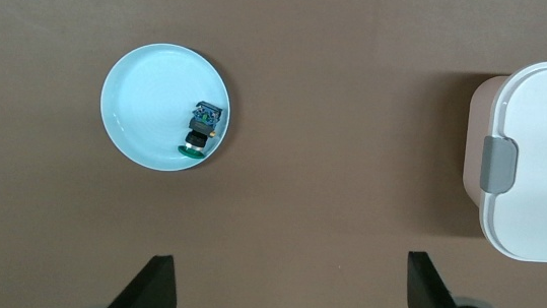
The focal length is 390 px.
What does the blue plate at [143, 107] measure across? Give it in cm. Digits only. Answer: 19
